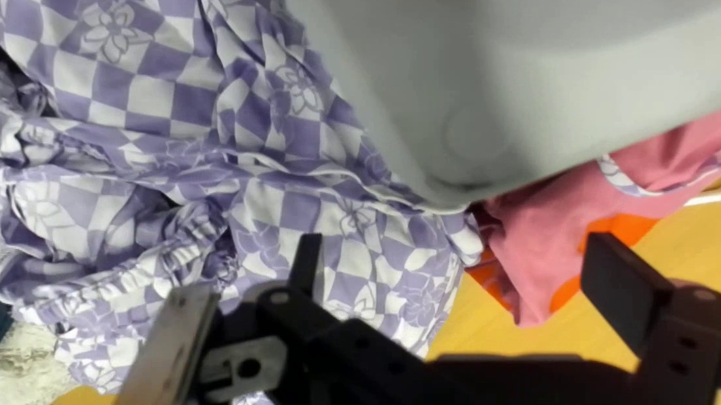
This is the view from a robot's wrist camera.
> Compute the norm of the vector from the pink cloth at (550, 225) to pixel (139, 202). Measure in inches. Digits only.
6.9
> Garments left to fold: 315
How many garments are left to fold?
There are 315 garments left to fold.
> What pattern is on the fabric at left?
It has a purple and white checked pattern with flowers.
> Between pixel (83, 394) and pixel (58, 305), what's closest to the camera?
pixel (58, 305)
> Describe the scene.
A crumpled, patterned fabric fills the left side, while a smooth pale grey object with a rounded corner takes up the upper right. Pink and orange cloth pokes out from under the grey object, over a yellow surface. Dark gripper parts show along the bottom edge.
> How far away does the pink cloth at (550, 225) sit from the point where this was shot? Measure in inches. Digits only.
8.2
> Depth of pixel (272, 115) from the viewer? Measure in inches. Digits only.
7.0
